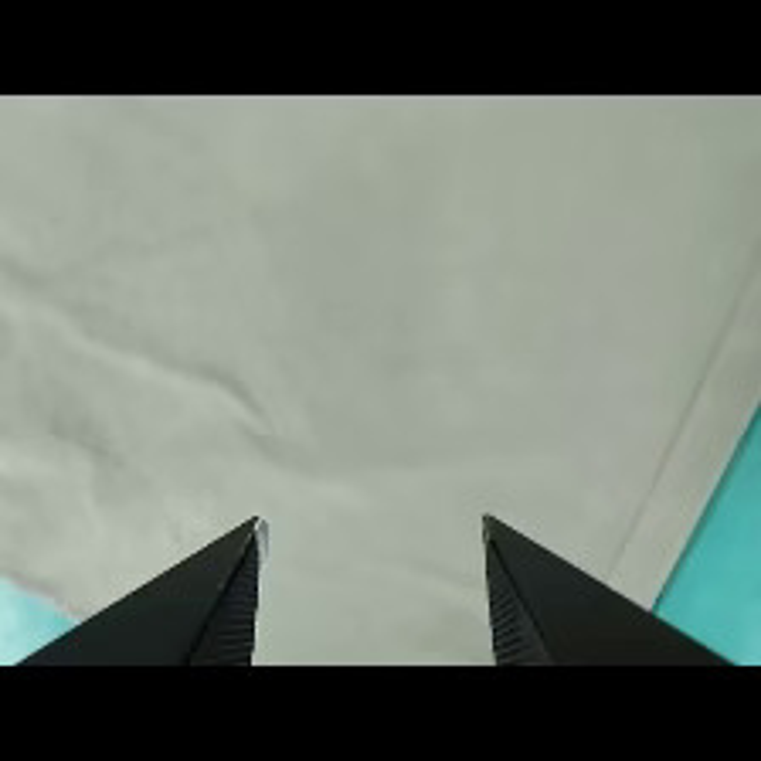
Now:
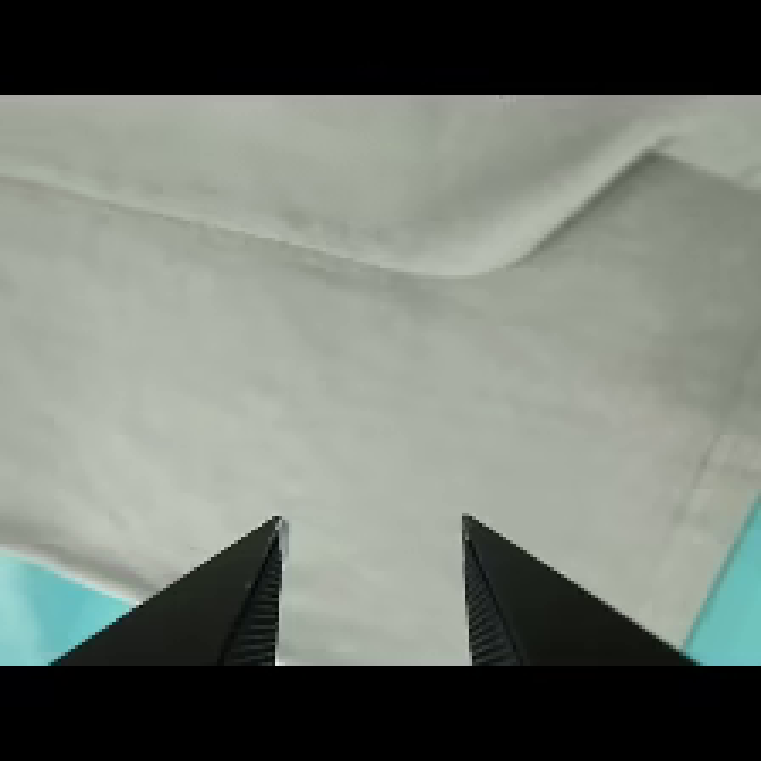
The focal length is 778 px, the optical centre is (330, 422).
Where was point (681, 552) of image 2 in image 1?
[672, 462]
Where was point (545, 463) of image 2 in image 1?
[537, 380]
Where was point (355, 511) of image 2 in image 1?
[357, 447]
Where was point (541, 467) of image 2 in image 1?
[534, 384]
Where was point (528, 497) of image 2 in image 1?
[522, 418]
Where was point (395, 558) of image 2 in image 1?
[397, 495]
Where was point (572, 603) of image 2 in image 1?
on the gripper
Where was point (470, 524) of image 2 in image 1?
on the gripper
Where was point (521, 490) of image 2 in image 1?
[515, 411]
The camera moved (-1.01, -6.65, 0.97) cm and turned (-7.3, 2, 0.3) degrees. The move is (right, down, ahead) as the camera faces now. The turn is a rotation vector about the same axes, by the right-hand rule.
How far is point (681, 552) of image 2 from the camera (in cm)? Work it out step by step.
Match in image 1: (672, 462)
Lens distortion: small
Without the rotation = (672, 462) rotated by (7.3, -2, -0.3) degrees = (641, 361)
Disparity in y = 361 - 552 = -191 px
Pixels from centre = 361 - 422 = -61 px
Depth = (focal length · move down - pixels from centre · move ahead) / disparity = (778 · (-6.65) - (-61) · 0.97) / (-191) = (-5173.7 - (-59.17)) / (-191) = -5114.53 / (-191) = 26.8 cm
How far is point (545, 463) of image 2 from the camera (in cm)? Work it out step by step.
Match in image 1: (537, 380)
Lens distortion: small
Without the rotation = (537, 380) rotated by (7.3, -2, -0.3) degrees = (511, 279)
Disparity in y = 279 - 463 = -184 px
Pixels from centre = 279 - 422 = -143 px
Depth = (focal length · move down - pixels from centre · move ahead) / disparity = (778 · (-6.65) - (-143) · 0.97) / (-184) = (-5173.7 - (-138.71)) / (-184) = -5034.99 / (-184) = 27.4 cm
